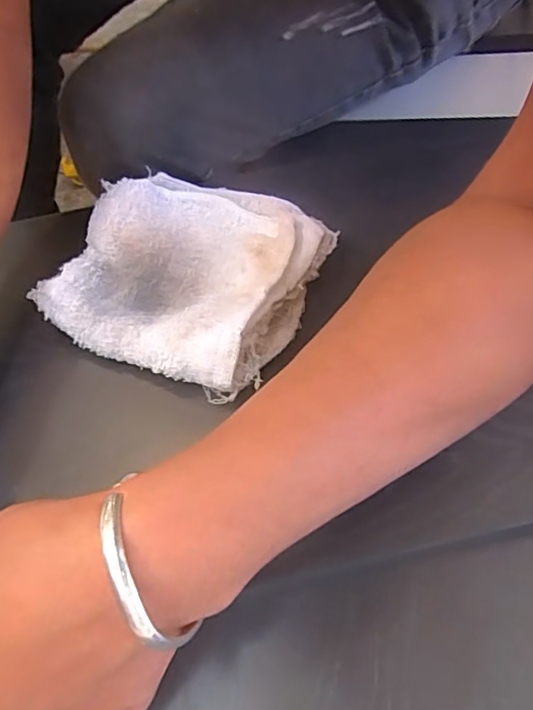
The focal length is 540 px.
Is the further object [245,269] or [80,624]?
[245,269]

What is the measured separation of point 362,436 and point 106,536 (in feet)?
0.316

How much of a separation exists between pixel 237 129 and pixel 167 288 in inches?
6.00

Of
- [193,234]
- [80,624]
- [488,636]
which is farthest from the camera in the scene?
[193,234]

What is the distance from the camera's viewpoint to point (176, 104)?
0.386 meters

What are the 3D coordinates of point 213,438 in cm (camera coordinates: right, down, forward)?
(-2.0, 3.1, 20.1)

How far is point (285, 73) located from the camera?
0.398 meters

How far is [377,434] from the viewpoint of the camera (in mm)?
207

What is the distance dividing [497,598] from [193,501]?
0.496ft

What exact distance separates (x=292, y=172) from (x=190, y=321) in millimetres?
198

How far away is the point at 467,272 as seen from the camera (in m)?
0.224

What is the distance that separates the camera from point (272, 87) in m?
0.400

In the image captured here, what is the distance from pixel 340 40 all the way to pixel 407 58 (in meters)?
0.071

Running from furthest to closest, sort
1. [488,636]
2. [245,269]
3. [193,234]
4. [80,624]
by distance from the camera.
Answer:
1. [193,234]
2. [245,269]
3. [488,636]
4. [80,624]

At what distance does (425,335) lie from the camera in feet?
0.704

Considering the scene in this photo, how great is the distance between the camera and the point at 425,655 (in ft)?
0.760

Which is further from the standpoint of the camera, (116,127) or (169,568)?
(116,127)

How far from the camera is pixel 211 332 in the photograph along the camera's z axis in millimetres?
282

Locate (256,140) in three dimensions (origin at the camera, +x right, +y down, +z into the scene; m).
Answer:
(-0.008, -0.165, 0.418)

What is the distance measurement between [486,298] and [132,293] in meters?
0.201

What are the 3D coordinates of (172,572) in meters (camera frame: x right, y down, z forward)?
(-0.031, 0.071, 0.178)

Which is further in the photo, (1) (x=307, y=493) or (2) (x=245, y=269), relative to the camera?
(2) (x=245, y=269)

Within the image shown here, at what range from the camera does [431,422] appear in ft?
0.705
